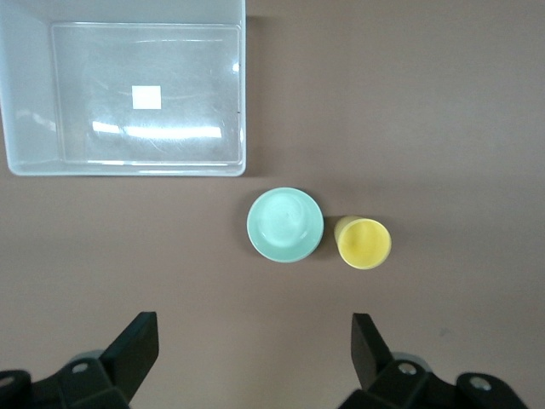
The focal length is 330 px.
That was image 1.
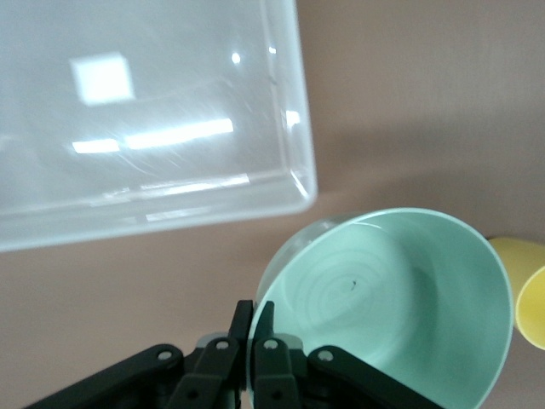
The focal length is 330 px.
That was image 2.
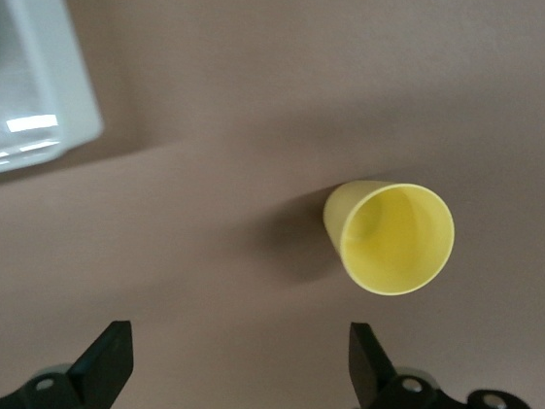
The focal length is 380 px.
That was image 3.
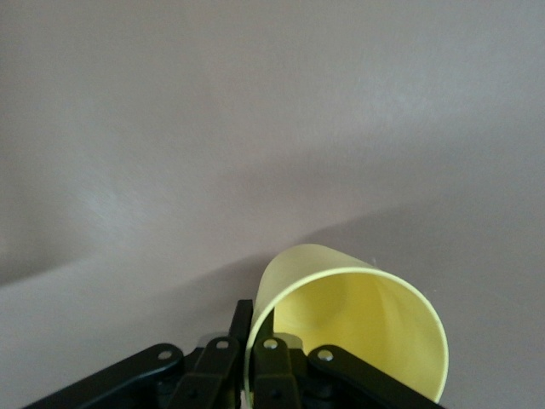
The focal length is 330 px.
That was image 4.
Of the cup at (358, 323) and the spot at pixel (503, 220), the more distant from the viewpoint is the spot at pixel (503, 220).
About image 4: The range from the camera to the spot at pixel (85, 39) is 0.21 meters.
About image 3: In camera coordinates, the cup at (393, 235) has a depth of 0.29 meters.
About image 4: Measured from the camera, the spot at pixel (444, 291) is 0.25 meters away.
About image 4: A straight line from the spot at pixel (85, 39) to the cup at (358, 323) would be 0.25 meters long.
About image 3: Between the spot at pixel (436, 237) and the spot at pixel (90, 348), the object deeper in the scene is the spot at pixel (436, 237).
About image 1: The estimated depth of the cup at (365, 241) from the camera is 0.52 meters.
